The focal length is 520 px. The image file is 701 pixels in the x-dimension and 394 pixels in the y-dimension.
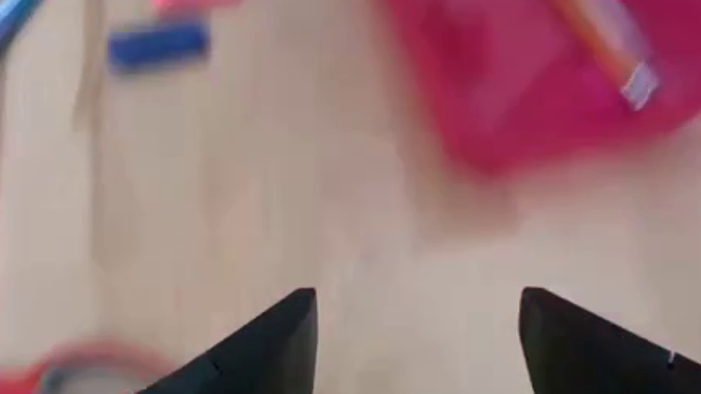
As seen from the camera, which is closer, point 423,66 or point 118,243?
point 118,243

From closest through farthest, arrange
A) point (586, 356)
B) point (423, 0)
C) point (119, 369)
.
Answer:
point (586, 356) → point (119, 369) → point (423, 0)

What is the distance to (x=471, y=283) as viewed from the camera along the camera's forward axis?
0.730 ft

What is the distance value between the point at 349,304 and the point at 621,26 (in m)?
0.199

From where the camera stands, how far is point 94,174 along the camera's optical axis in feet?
0.810

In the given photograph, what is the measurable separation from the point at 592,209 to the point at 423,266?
84 millimetres

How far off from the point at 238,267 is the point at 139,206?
0.056 meters

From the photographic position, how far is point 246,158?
0.249 metres

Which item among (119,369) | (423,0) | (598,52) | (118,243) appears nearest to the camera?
(119,369)

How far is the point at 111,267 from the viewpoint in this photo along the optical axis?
228mm

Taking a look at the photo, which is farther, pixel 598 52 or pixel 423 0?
pixel 423 0

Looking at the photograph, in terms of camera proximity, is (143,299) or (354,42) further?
(354,42)

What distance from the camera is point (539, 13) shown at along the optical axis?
280mm

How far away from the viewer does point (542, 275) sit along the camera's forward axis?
0.223 m

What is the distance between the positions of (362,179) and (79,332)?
0.137m

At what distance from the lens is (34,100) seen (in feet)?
0.866

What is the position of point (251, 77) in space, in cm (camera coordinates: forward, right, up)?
(26.8, -5.0, 6.0)

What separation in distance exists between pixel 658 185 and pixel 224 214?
20.2 centimetres

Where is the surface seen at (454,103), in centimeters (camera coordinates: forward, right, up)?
(25.7, 5.1, 4.6)

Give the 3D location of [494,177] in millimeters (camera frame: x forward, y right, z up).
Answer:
(243, 68, 9)

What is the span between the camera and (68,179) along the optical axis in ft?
0.807

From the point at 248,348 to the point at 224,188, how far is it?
17.5cm

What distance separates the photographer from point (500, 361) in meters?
0.209
